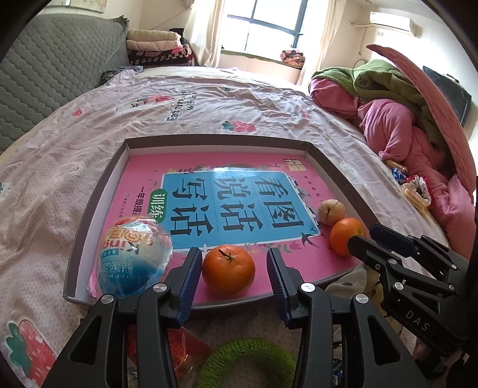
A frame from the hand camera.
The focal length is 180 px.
**Question:** Range to the tray at x=90, y=215 in mm? Return JSON.
**Answer:** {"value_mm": 131}

**Question:** I'm about to grab the orange at x=228, y=270. How wide is it in mm? Return JSON.
**Answer:** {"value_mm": 36}

